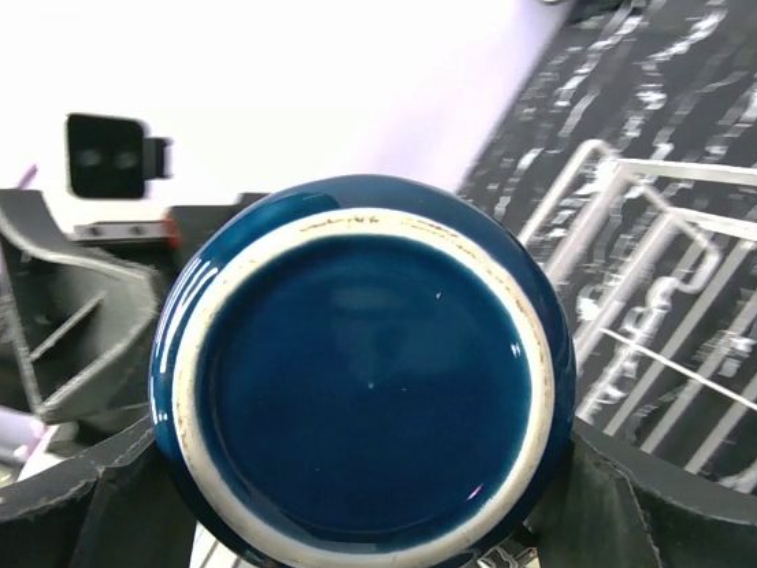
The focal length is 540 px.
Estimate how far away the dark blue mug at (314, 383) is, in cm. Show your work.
True span ~ 7.8 cm
Opposite edges: (149, 383), (574, 383)
Span in the image = 574 - 149 = 425 px
Distance = focal length * true span / span in the image = 540 * 7.8 / 425 = 9.9 cm
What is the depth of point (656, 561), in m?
0.074
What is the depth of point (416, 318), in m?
0.097
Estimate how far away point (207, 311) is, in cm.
9.3
